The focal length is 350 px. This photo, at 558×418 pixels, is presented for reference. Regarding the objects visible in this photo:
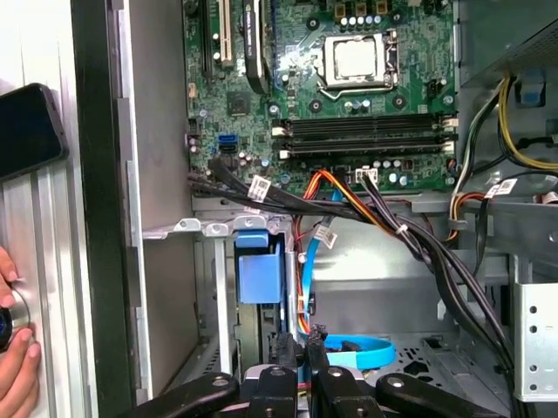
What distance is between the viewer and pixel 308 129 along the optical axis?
1.011 ft

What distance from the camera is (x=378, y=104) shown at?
0.311 meters

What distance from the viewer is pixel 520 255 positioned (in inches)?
8.81

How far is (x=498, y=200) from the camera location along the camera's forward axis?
0.803 ft

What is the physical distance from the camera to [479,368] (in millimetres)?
281

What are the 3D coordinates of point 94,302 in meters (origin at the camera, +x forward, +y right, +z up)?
(0.174, -0.094, -0.046)

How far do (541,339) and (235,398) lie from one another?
0.160m

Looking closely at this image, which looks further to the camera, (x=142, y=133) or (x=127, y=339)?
(x=142, y=133)

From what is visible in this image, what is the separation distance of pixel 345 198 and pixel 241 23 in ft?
0.608

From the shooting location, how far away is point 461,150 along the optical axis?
312 millimetres

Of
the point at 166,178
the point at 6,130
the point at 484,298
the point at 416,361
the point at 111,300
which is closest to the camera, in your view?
the point at 111,300

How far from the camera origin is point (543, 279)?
0.203 meters

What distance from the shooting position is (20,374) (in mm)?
347

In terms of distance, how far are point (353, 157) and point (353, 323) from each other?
162 mm

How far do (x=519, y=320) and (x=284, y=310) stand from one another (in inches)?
4.76

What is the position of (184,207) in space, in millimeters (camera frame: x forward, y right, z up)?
(313, -86, 5)

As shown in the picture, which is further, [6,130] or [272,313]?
[6,130]

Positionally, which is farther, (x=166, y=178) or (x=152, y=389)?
(x=166, y=178)

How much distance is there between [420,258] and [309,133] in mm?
141

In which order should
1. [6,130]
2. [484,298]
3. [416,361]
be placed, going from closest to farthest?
1. [484,298]
2. [416,361]
3. [6,130]

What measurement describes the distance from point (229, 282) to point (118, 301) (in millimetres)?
58

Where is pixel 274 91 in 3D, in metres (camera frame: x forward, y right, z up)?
(0.317, -0.005, 0.112)

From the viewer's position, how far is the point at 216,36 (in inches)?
12.26
